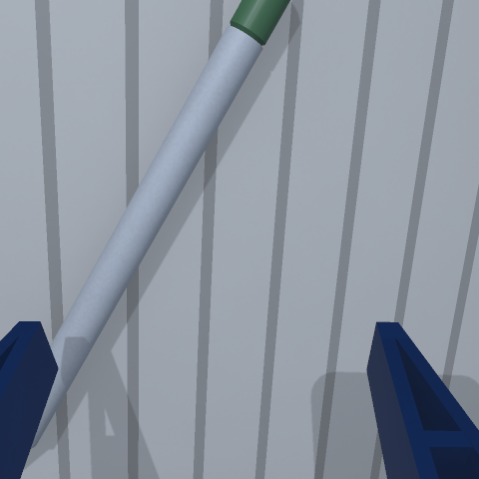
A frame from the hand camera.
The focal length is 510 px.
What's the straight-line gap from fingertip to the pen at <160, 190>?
about 0.03 m
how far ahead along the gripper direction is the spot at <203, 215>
about 0.03 m
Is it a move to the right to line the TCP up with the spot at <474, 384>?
yes
